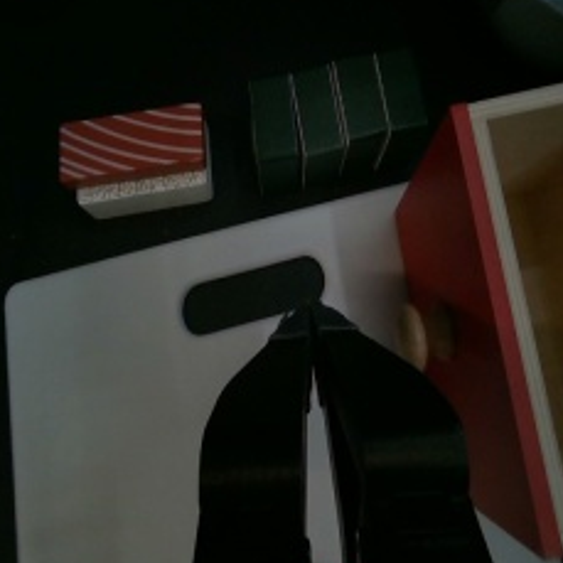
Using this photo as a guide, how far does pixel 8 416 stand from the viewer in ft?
0.71

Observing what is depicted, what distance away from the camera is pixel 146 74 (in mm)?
252

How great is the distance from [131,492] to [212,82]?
19.2 centimetres

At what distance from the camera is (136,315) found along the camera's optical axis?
226mm

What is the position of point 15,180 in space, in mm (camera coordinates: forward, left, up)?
(238, 164, 47)

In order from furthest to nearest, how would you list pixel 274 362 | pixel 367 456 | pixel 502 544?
pixel 502 544
pixel 274 362
pixel 367 456

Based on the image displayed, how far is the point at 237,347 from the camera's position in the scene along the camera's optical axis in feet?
0.73

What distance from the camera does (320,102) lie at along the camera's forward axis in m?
0.21

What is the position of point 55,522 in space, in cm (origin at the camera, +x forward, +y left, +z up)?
(20.9, 12.2, -9.7)

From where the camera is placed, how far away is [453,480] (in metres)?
0.07

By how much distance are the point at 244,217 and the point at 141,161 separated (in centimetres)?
6.4

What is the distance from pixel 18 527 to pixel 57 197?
14.0 centimetres

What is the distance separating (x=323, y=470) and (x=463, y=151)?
0.14 m

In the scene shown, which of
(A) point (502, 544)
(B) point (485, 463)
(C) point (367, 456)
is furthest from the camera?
(A) point (502, 544)

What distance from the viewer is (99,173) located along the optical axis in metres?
0.20

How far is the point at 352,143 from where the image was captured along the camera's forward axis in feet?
0.69

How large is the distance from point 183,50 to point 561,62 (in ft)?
0.78

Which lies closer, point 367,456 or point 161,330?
point 367,456

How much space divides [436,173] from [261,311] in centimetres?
11.1

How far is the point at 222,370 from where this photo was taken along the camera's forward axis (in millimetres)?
222

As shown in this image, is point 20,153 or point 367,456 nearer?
point 367,456

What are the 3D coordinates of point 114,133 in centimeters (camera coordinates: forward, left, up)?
(20.8, 9.0, 6.0)

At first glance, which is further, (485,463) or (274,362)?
(485,463)
